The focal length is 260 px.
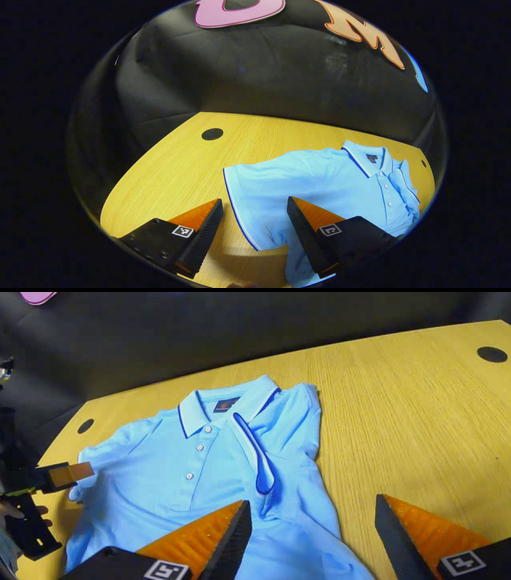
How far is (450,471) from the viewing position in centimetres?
20.1

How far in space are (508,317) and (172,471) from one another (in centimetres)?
77.9

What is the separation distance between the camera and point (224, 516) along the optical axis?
5.33 inches

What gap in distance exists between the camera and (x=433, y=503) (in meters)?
0.189

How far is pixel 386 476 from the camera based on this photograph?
0.230 metres

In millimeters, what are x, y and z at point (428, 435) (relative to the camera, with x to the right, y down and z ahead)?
(190, 6, 240)

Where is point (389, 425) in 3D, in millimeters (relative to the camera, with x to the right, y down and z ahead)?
(156, -9, 271)

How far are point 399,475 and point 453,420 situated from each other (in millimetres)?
110

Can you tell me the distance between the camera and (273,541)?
0.729ft

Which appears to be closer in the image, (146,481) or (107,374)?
(146,481)

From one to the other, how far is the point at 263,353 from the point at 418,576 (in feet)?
1.576

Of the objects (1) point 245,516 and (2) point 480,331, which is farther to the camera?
(2) point 480,331

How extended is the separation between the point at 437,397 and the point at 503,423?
0.336 ft

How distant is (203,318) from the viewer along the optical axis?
0.425m

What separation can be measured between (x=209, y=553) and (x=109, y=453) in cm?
40.3

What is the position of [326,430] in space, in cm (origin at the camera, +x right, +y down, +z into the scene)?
(8.5, -0.6, 30.3)

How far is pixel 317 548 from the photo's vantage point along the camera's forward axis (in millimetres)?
199

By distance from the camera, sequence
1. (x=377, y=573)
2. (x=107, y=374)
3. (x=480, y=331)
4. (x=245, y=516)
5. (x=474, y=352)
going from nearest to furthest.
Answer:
1. (x=245, y=516)
2. (x=377, y=573)
3. (x=474, y=352)
4. (x=480, y=331)
5. (x=107, y=374)

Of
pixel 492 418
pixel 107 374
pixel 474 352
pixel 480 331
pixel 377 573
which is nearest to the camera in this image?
pixel 377 573

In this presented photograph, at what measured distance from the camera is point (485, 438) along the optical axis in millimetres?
201

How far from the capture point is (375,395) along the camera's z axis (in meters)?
0.314

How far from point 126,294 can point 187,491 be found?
0.416m
